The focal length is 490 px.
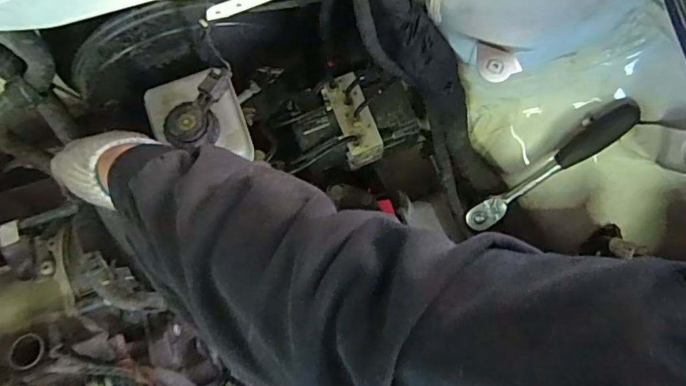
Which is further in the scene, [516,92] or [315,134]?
[315,134]

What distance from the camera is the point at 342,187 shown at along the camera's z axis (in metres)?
0.676

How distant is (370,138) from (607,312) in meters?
0.402

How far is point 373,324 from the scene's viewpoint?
0.611 feet

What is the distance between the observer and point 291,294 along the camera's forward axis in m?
0.212

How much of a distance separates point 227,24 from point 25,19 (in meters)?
0.172

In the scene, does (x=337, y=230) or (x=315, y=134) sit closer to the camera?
(x=337, y=230)

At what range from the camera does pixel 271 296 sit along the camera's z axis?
219mm

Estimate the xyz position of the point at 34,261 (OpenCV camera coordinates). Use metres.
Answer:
(-0.273, 0.060, 0.449)

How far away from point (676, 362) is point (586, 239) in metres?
0.449

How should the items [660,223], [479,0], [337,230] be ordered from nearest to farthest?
[337,230] → [479,0] → [660,223]

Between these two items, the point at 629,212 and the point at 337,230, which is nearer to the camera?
the point at 337,230

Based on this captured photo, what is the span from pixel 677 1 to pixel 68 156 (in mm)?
511

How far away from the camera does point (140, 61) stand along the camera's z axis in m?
0.498

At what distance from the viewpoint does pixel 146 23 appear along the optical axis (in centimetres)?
48.0

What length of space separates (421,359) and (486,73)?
0.313 metres

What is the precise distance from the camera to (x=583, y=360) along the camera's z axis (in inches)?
5.56

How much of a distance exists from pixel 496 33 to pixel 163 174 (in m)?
0.294

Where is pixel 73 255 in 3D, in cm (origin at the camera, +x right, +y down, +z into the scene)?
(-23.0, 5.3, 43.2)

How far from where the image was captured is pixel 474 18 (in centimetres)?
40.7

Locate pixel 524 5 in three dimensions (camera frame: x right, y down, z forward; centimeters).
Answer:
(14.8, -15.2, 38.6)

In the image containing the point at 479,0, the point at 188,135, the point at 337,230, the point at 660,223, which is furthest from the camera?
the point at 660,223

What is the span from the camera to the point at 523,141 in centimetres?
52.1
